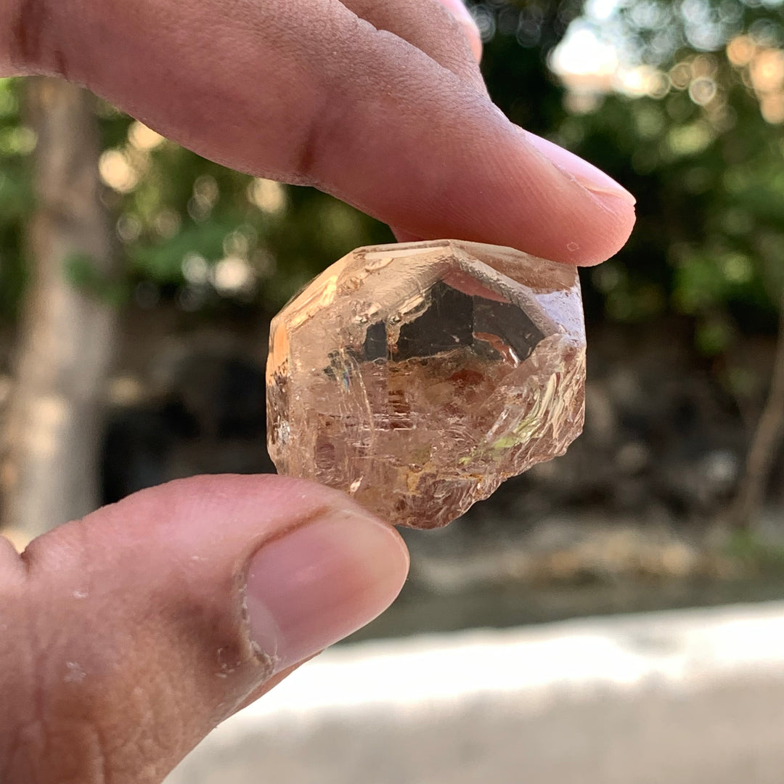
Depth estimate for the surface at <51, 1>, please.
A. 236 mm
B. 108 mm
B
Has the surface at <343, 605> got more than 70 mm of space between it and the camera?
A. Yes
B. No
A
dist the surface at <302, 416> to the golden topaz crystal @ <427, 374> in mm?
13 mm.
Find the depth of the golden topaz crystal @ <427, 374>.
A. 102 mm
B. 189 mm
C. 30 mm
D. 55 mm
A
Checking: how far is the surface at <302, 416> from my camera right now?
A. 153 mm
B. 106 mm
B
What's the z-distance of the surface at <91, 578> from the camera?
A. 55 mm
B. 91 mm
B
